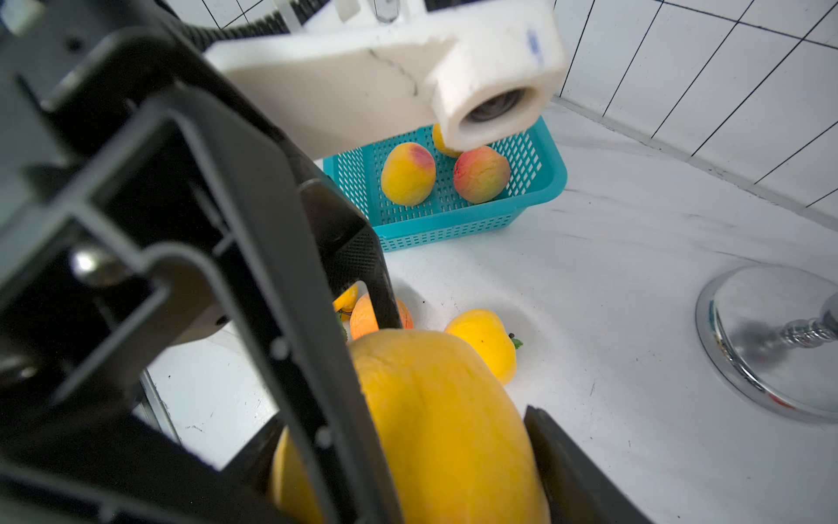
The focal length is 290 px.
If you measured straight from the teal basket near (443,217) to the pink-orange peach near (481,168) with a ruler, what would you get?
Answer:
Approximately 10.4 centimeters.
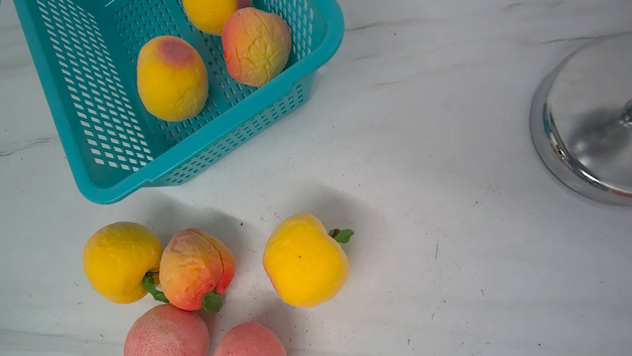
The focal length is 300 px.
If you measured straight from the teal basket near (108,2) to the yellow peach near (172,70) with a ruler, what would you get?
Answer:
Approximately 22.8 centimeters.
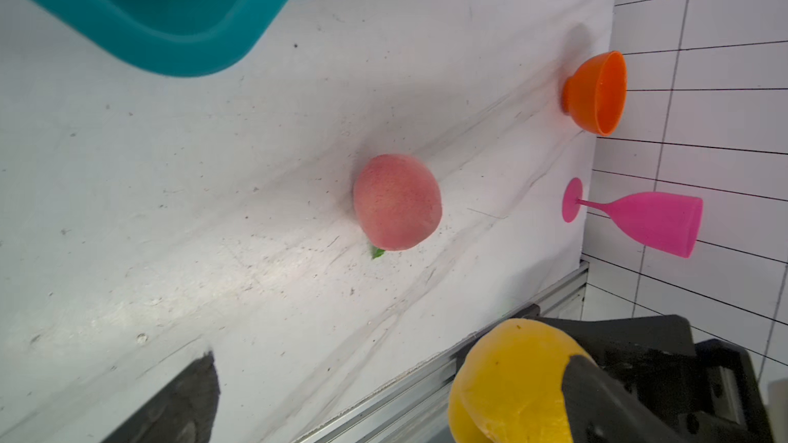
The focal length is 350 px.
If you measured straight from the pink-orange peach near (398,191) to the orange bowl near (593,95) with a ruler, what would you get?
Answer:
Approximately 34.9 centimeters.
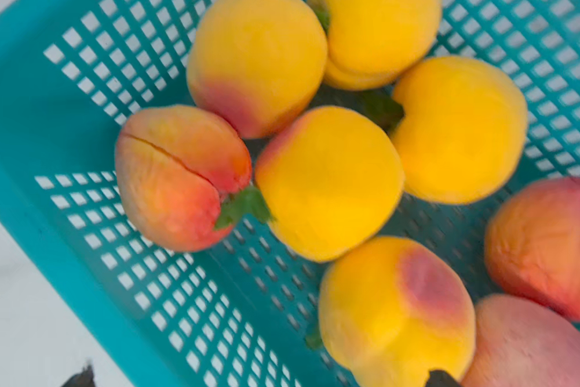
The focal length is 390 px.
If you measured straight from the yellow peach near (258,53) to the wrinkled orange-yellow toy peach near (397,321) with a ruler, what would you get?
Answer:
Approximately 13.5 centimeters.
